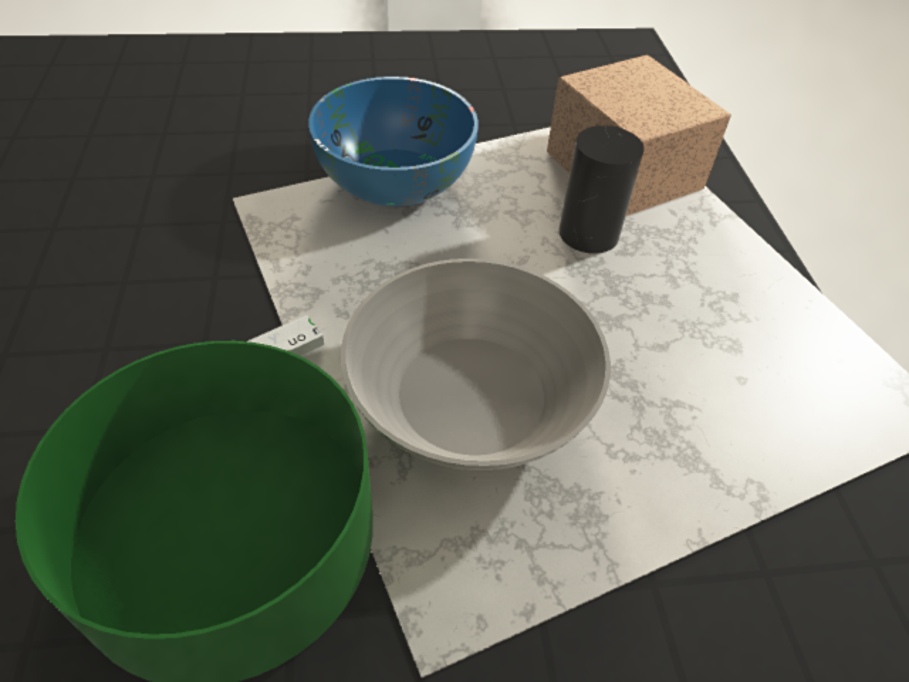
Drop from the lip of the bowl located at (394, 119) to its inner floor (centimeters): 3.8
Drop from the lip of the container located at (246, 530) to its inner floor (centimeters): 4.5
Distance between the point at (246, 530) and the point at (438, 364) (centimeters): 11.4
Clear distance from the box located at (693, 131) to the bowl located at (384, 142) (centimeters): 5.4
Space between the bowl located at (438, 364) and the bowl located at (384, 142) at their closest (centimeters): 6.3
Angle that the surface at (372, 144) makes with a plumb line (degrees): 48
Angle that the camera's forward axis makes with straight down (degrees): 41
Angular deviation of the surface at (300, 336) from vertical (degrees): 89
